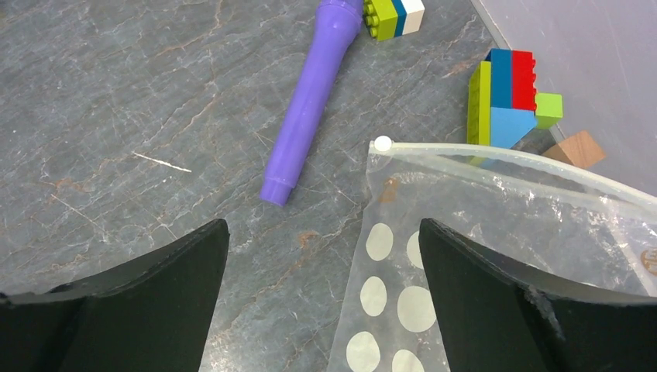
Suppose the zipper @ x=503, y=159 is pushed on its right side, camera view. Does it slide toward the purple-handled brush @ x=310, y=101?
yes

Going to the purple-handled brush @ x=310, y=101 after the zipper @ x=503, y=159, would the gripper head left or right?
left

